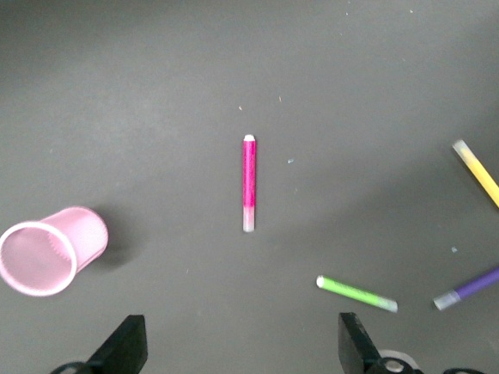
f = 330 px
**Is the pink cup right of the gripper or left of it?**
left

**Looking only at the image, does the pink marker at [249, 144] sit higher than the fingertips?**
yes

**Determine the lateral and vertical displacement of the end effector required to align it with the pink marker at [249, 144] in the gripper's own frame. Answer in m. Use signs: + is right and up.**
(-0.011, 0.126)

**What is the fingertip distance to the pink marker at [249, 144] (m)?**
0.323

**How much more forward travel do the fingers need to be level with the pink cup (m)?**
0.279

